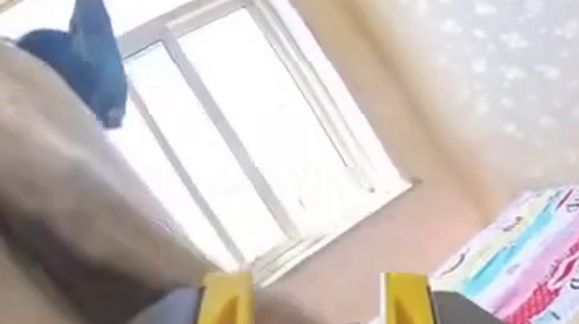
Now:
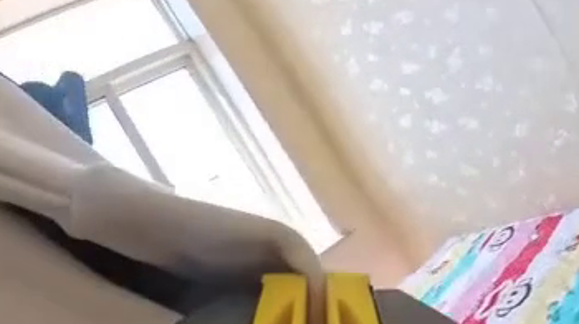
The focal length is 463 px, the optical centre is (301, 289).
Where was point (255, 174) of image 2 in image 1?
[319, 117]
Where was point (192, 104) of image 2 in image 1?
[253, 45]
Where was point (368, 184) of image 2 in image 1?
[438, 131]
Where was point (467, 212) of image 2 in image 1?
[544, 165]
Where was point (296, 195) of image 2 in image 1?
[363, 140]
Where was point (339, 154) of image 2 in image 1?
[408, 98]
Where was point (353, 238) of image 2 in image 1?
[422, 187]
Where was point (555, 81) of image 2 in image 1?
out of view
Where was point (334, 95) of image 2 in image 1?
[403, 35]
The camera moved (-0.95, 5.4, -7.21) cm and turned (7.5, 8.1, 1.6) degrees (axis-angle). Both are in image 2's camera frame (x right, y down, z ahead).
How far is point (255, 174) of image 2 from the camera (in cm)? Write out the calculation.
In image 1: (319, 117)
Lens distortion: too large to triangulate
Depth ≈ 254.1 cm
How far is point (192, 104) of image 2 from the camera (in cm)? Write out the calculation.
In image 1: (253, 45)
Lens distortion: too large to triangulate
Depth ≈ 251.8 cm
